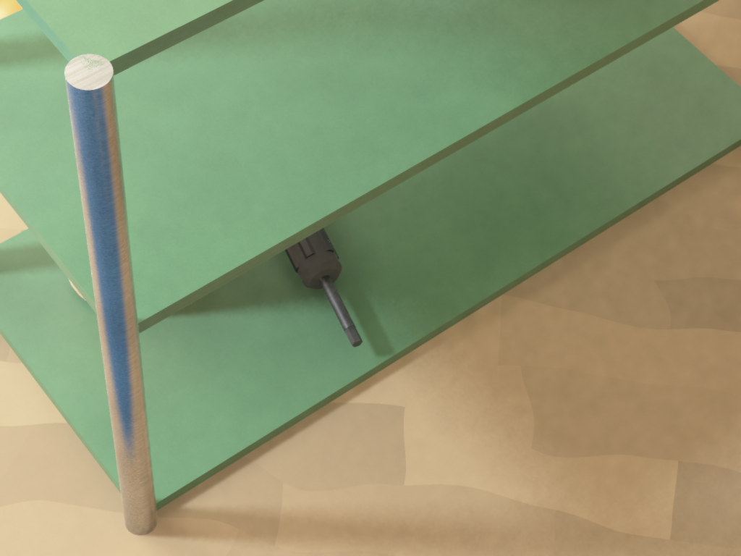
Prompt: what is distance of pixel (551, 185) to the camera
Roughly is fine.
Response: 989mm.

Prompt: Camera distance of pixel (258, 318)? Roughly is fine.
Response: 924mm.

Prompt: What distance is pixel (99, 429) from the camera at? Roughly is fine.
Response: 879mm.

